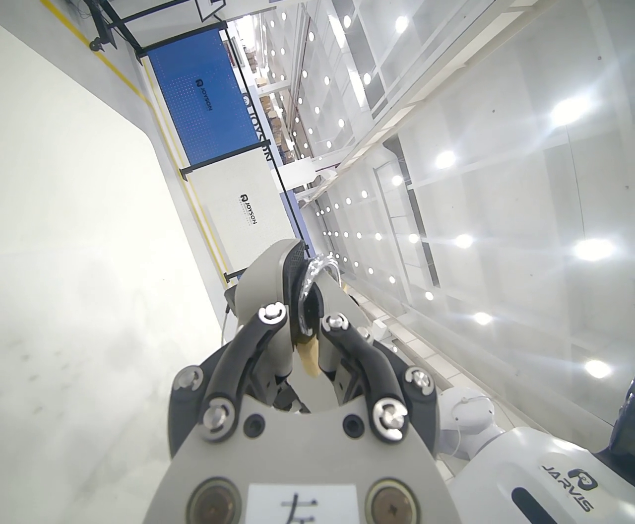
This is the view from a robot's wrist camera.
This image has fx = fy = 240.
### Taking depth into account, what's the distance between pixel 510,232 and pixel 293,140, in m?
6.074 meters.

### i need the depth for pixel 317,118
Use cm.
669.4 centimeters.

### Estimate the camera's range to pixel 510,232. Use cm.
355.1 centimeters.

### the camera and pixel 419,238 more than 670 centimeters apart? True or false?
False.

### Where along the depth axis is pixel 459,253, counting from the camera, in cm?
447.8 centimeters.

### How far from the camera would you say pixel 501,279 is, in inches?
153.7 inches.

